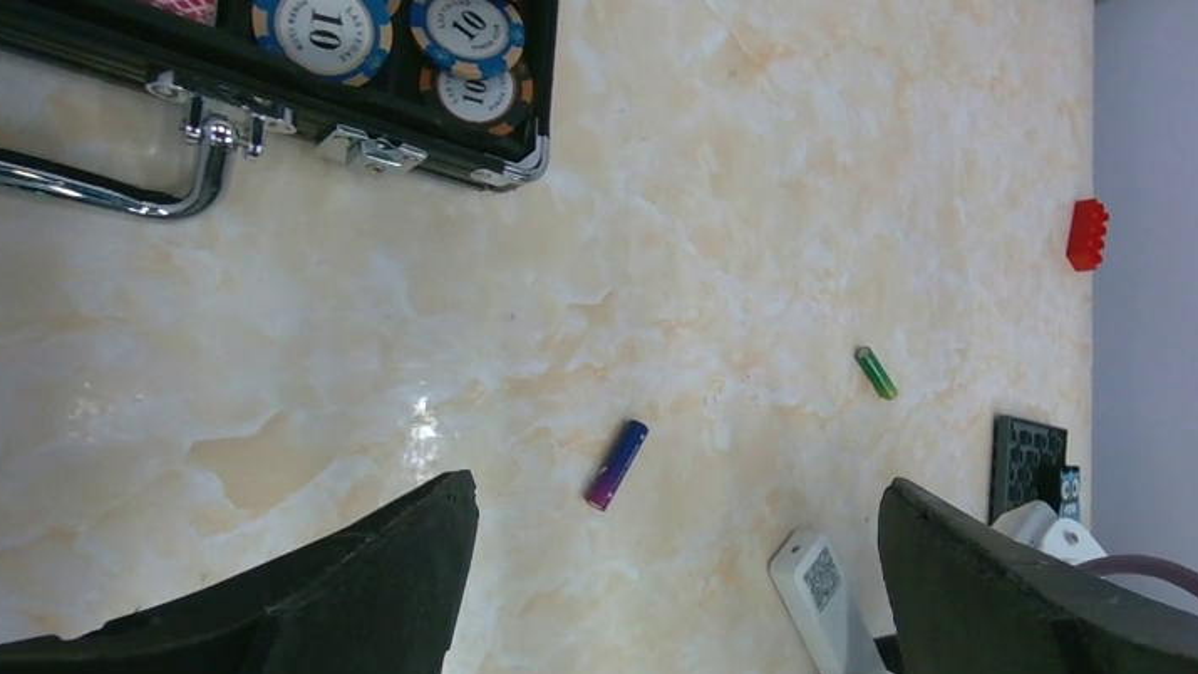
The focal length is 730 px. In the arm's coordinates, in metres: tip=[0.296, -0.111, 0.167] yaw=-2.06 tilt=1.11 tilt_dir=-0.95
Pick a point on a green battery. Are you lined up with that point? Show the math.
Green battery: pixel (868, 361)
Spot straight below the gripper: (390, 474)
Offset right in the image ≈ 0.301 m
Offset up in the image ≈ 0.066 m
Image right, in the arm's axes = (cos(yaw), sin(yaw)) = (cos(-2.06), sin(-2.06)) = (-0.470, -0.883)
Image up, in the arm's axes = (-sin(yaw), cos(yaw)) = (0.883, -0.470)
Move = offset right × image right + offset up × image up = 0.301 × (-0.470, -0.883) + 0.066 × (0.883, -0.470) = (-0.083, -0.297) m
Target = tip + move = (0.296, -0.111) + (-0.083, -0.297) = (0.213, -0.408) m
Distance to move = √((-0.083)² + (-0.297)²) = 0.308 m
Lined up (within 0.02 m)? 0.308 ≥ 0.02, so no
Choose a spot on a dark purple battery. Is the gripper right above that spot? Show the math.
Dark purple battery: pixel (615, 465)
Spot straight below the gripper: (390, 474)
Offset right in the image ≈ 0.098 m
Offset up in the image ≈ 0.003 m
Image right, in the arm's axes = (cos(yaw), sin(yaw)) = (cos(-2.06), sin(-2.06)) = (-0.470, -0.883)
Image up, in the arm's axes = (-sin(yaw), cos(yaw)) = (0.883, -0.470)
Move = offset right × image right + offset up × image up = 0.098 × (-0.470, -0.883) + 0.003 × (0.883, -0.470) = (-0.043, -0.088) m
Target = tip + move = (0.296, -0.111) + (-0.043, -0.088) = (0.253, -0.199) m
Distance to move = √((-0.043)² + (-0.088)²) = 0.098 m
Lined up (within 0.02 m)? 0.098 ≥ 0.02, so no
